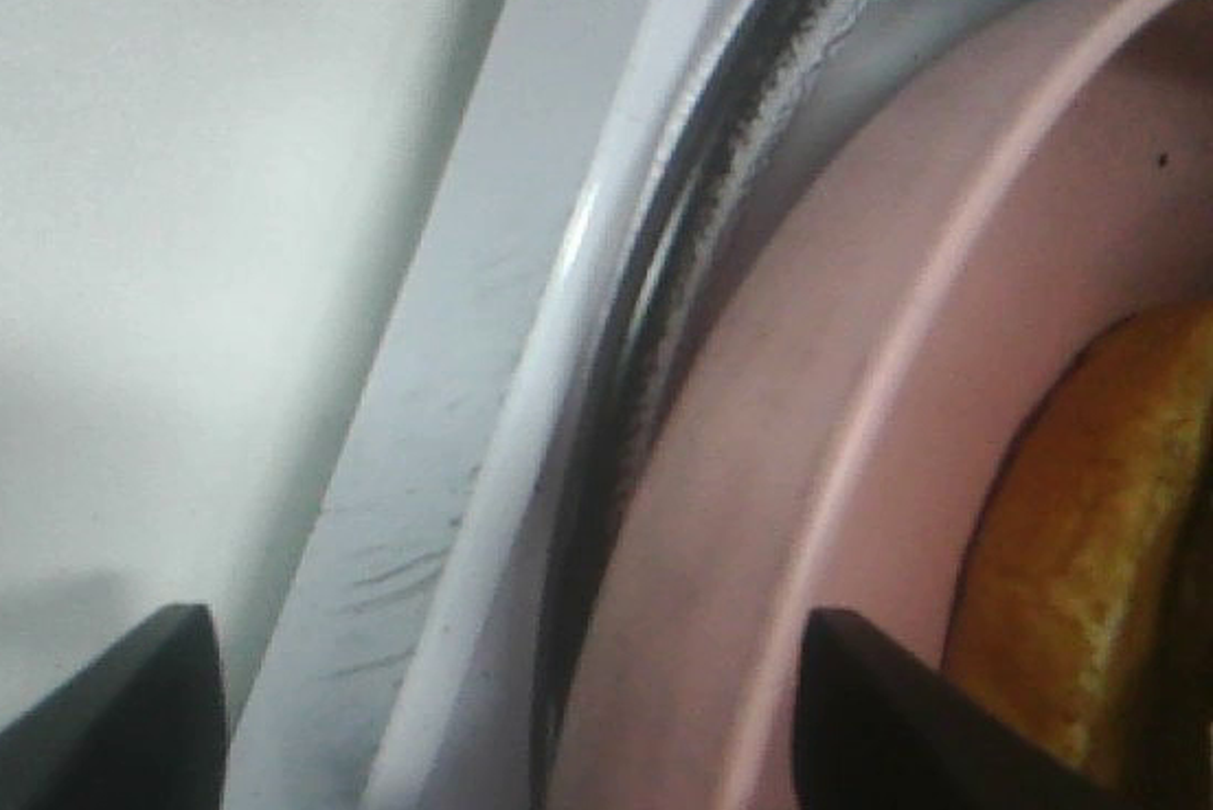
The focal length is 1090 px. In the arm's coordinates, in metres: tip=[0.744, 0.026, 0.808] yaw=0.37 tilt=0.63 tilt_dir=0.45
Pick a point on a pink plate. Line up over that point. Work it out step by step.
Pink plate: pixel (1025, 200)
Spot straight below the gripper: (479, 658)
Error right in the picture ≈ 0.095 m
Error up in the picture ≈ 0.046 m
Picture right, in the arm's axes = (cos(yaw), sin(yaw)) = (cos(0.37), sin(0.37)) = (0.932, 0.362)
Picture up, in the arm's axes = (-sin(yaw), cos(yaw)) = (-0.362, 0.932)
Move = error right · picture right + error up · picture up = 0.095 · (0.932, 0.362) + 0.046 · (-0.362, 0.932) = (0.072, 0.077) m
Target = tip + move = (0.744, 0.026) + (0.072, 0.077) = (0.816, 0.103) m
Length of the move = √(0.072² + 0.077²) = 0.105 m
Lined up to begin with (within 0.02 m)? 0.105 ≥ 0.02, so no
